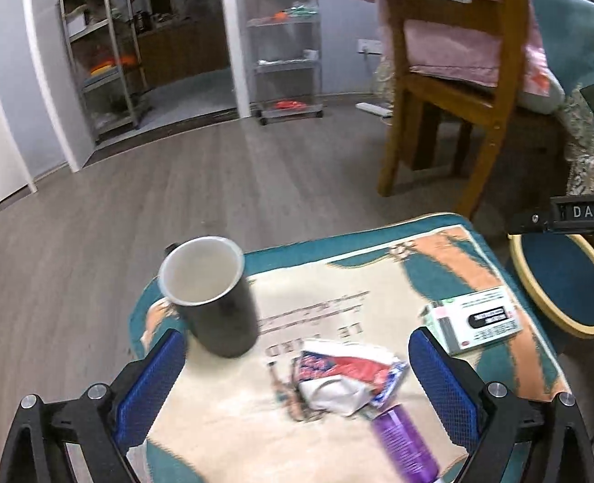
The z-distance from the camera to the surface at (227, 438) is 22 centimeters.
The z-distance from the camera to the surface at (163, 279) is 23 centimeters.
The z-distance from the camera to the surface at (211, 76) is 275 centimeters.
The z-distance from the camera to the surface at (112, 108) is 177 centimeters.
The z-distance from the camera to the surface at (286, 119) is 142 centimeters.
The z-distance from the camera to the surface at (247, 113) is 150 centimeters.
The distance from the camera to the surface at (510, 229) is 17 centimeters.
